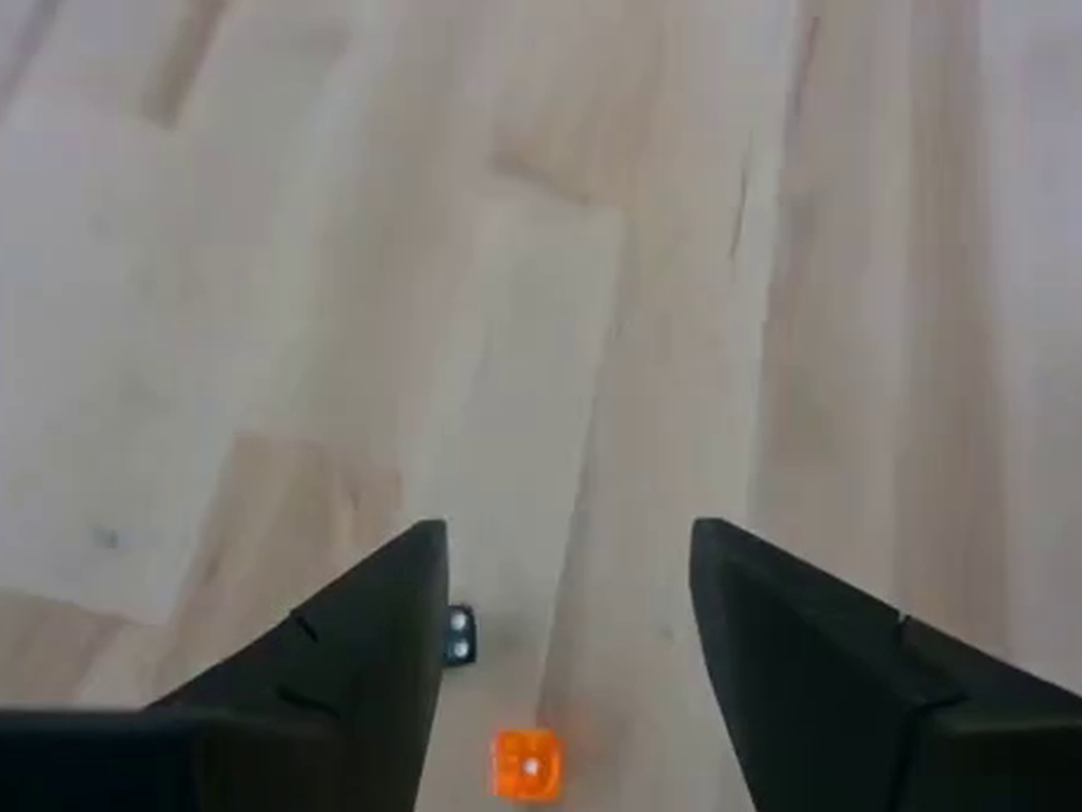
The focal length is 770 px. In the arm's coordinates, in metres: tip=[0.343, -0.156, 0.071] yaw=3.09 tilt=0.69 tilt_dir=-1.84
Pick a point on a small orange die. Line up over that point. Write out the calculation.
Small orange die: at (527, 749)
Going straight down, the gripper lands at: (486, 597)
Gap right in the picture ≈ 0.009 m
Gap up in the picture ≈ -0.034 m
Picture right, in the arm's axes = (cos(yaw), sin(yaw)) = (cos(3.09), sin(3.09)) = (-0.999, 0.052)
Picture up, in the arm's axes = (-sin(yaw), cos(yaw)) = (-0.052, -0.999)
Move = gap right · picture right + gap up · picture up = 0.009 · (-0.999, 0.052) + (-0.034) · (-0.052, -0.999) = (-0.007, 0.034) m
Target = tip + move = (0.343, -0.156) + (-0.007, 0.034) = (0.336, -0.122) m
Distance to move = √((-0.007)² + 0.034²) = 0.035 m
Lined up to begin with (within 0.02 m)? 0.035 ≥ 0.02, so no
